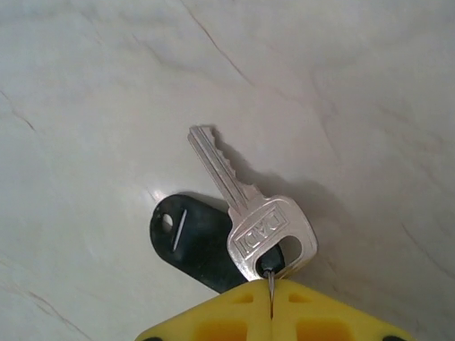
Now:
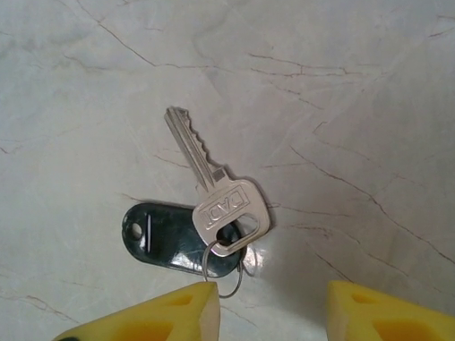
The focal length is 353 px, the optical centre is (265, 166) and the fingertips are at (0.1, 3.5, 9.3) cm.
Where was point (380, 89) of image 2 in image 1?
out of view
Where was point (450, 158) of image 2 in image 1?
out of view
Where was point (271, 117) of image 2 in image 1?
[388, 187]
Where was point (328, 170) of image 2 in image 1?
[441, 263]
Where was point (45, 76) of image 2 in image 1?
[104, 55]
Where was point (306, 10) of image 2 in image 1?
out of view
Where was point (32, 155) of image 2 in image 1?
[67, 141]
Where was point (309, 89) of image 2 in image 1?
[444, 170]
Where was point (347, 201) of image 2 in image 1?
[453, 301]
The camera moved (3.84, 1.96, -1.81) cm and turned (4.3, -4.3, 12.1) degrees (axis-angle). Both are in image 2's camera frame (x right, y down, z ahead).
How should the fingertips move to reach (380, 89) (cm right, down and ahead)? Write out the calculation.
Match in image 1: out of view, so can't triangulate
Estimated depth ≈ 9.6 cm
Right of the camera = (x - centre x) * depth / focal length = (380 - 265) * 9.6 / 353 = 3.1 cm
Down from the camera = (y - centre y) * depth / focal length = (89 - 166) * 9.6 / 353 = -2.1 cm
From the fingertips = (right, down, depth) - fingertips = (3.1, -2.1, 9.6) - (0.1, 3.5, 9.3) = (3.0, -5.6, 0.3) cm
Is that point where the fingertips would close? no
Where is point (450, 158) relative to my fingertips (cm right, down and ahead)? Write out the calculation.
Match in image 1: out of view, so can't triangulate
Estimated depth ≈ 9.1 cm
Right of the camera = (x - centre x) * depth / focal length = (450 - 265) * 9.1 / 353 = 4.8 cm
Down from the camera = (y - centre y) * depth / focal length = (158 - 166) * 9.1 / 353 = -0.2 cm
From the fingertips = (right, down, depth) - fingertips = (4.8, -0.2, 9.1) - (0.1, 3.5, 9.3) = (4.7, -3.7, -0.2) cm
Is that point where the fingertips would close? no
